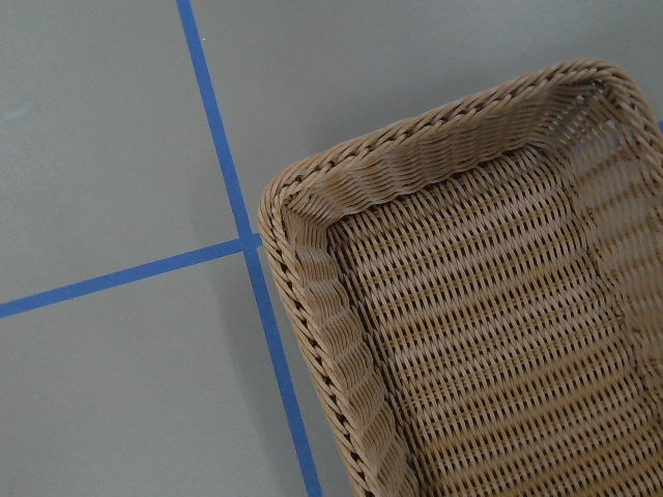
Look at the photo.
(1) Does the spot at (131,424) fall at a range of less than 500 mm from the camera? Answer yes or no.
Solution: Yes.
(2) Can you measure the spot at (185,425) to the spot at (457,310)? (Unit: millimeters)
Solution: 207 mm.
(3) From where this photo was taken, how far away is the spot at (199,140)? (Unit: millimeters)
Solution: 359 mm.
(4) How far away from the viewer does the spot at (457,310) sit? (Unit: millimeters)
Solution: 332 mm.
